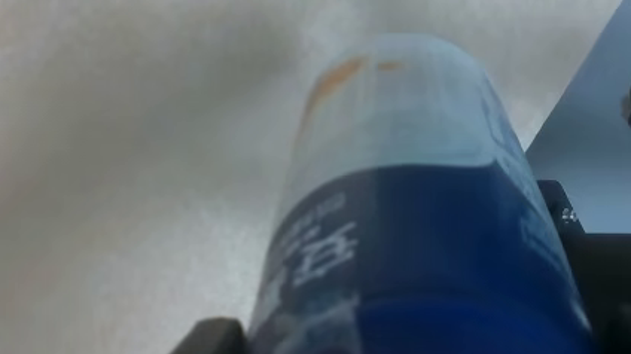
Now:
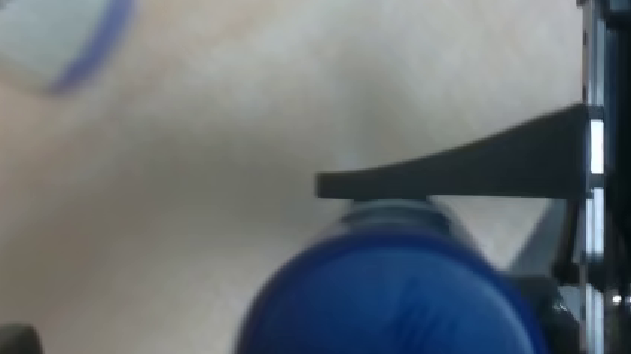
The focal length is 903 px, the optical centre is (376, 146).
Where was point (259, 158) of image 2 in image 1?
[234, 44]
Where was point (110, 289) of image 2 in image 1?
[53, 196]
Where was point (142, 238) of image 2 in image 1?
[91, 137]
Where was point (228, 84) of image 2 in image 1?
out of view
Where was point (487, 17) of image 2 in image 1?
out of view
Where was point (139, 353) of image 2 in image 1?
[89, 270]
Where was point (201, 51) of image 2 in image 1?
out of view
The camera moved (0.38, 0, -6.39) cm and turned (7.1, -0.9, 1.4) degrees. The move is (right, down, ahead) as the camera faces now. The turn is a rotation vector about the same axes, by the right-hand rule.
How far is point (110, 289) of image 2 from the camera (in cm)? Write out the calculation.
In image 1: (53, 196)
Lens distortion: small
With the camera's turn undone = (53, 196) rotated by (-7.1, 0.9, -1.4) degrees = (67, 317)
Parallax in x = 67 − 110 = -43 px
Pixels from centre = 67 − 376 = -309 px
Depth = (focal length × move right − pixels from centre × move ahead) / parallax = (903 × 0.38 − (-309) × (-6.39)) / (-43) = (343.14 − 1974.51) / (-43) = -1631.37 / (-43) = 37.9 cm
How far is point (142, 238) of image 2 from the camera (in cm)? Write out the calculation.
In image 1: (91, 137)
Lens distortion: small
With the camera's turn undone = (91, 137) rotated by (-7.1, 0.9, -1.4) degrees = (106, 256)
Parallax in x = 106 − 142 = -36 px
Pixels from centre = 106 − 376 = -270 px
Depth = (focal length × move right − pixels from centre × move ahead) / parallax = (903 × 0.38 − (-270) × (-6.39)) / (-36) = (343.14 − 1725.3) / (-36) = -1382.16 / (-36) = 38.4 cm
